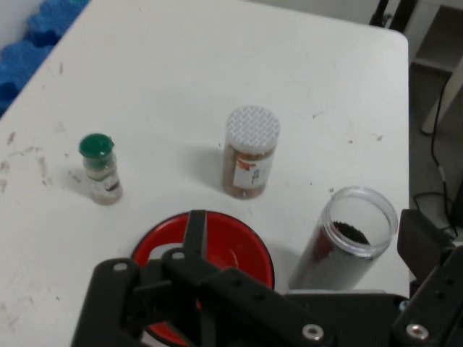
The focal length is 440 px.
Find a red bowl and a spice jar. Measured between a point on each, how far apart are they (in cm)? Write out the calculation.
Red bowl: pixel (235, 246), depth ≈ 50.9 cm
Spice jar: pixel (253, 126), depth ≈ 51.2 cm
Offset in the image plane ≈ 14.1 cm
Depth offset = 51.2 − 50.9 = 0.3 cm
Total distance = √(offset in the image plane² + depth offset²) = √(14.1² + 0.3²) = 14.1 cm
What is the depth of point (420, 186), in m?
1.283
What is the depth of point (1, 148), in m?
0.610
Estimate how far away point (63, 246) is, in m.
0.532
